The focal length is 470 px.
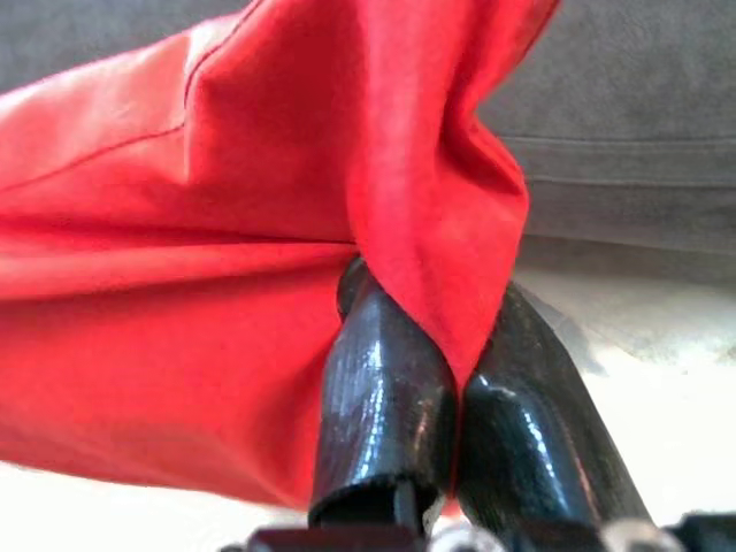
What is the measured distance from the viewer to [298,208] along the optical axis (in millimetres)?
87

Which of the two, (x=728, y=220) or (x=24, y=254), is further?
(x=728, y=220)

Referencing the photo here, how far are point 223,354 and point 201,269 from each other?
0.02m

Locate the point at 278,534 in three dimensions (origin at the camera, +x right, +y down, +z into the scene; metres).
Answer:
(-0.012, 0.034, 0.060)

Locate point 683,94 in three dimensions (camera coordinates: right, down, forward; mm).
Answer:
(225, -125, 329)

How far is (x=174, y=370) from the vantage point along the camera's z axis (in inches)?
3.96

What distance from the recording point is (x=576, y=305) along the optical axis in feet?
2.25

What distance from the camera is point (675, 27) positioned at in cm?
32.8

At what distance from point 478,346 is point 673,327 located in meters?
0.72

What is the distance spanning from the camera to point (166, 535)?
24.70 inches

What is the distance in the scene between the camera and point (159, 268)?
10.1cm

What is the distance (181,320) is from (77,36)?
1.562 ft

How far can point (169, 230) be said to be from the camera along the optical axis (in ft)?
0.32

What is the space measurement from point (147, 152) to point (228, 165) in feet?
0.06

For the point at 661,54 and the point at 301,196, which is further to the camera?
the point at 661,54

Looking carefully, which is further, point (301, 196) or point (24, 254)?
point (24, 254)

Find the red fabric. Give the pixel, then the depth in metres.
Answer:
(174,230), 0.096 metres

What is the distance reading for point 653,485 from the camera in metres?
0.58
